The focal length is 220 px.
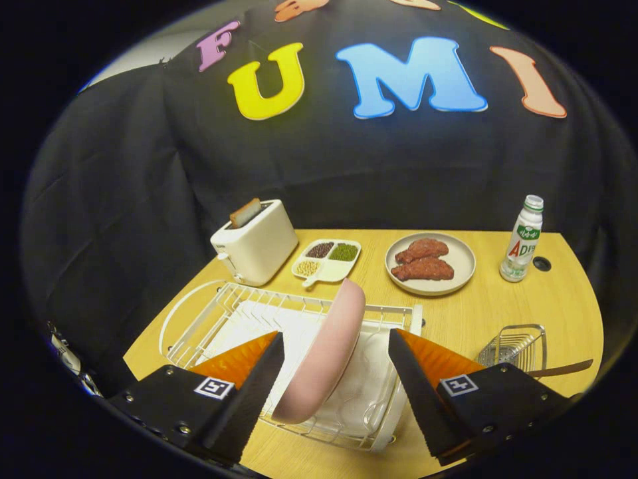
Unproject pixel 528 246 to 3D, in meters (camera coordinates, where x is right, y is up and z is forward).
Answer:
(0.365, -0.009, 0.250)

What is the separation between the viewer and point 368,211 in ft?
2.14

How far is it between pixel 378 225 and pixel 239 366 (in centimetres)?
63.4

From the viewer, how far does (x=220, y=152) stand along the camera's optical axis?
734mm

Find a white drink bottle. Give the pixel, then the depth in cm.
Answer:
(523,239), 25.4 cm

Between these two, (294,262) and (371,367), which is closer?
(371,367)

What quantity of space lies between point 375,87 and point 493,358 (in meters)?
0.70

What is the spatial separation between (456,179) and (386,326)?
46.4 cm

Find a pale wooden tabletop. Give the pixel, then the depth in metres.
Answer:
(492,313), 0.267 metres

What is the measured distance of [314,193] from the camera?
0.69 meters

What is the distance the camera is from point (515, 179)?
38.2 cm

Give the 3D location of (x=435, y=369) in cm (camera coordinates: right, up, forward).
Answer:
(5.6, -7.3, 7.7)

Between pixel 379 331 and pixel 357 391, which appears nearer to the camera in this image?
pixel 357 391

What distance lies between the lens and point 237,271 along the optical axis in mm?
519

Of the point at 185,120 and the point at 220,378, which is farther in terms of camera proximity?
the point at 185,120

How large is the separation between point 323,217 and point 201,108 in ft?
2.45

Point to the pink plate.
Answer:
(327, 352)

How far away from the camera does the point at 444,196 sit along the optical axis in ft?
1.71

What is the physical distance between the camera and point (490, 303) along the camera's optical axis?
28.6cm

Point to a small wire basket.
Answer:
(516, 346)

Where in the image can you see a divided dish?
(327, 261)

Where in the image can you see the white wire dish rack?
(253, 315)

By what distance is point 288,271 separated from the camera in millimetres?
574
